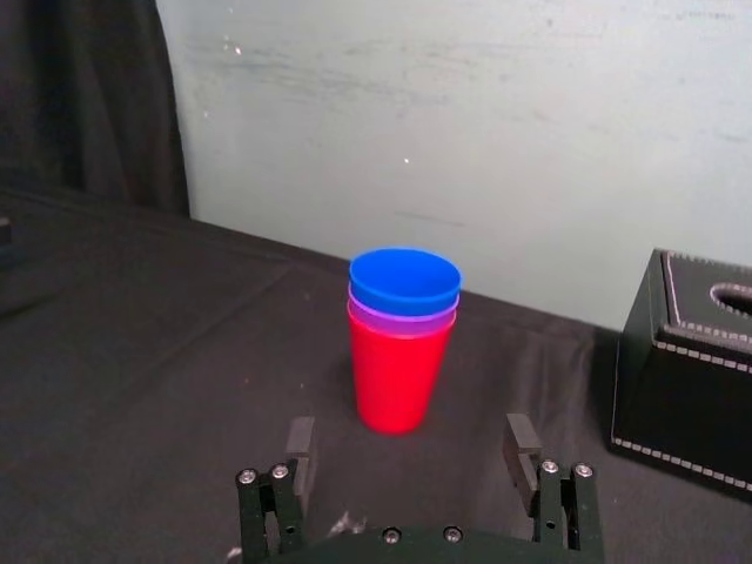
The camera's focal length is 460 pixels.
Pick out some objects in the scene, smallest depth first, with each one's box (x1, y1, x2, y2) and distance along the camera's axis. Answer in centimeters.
1. purple cup: [348, 293, 458, 336]; 24.4 cm
2. black leather tissue box: [611, 250, 752, 494]; 25.1 cm
3. red cup: [348, 311, 455, 435]; 26.2 cm
4. blue cup: [350, 248, 462, 316]; 29.5 cm

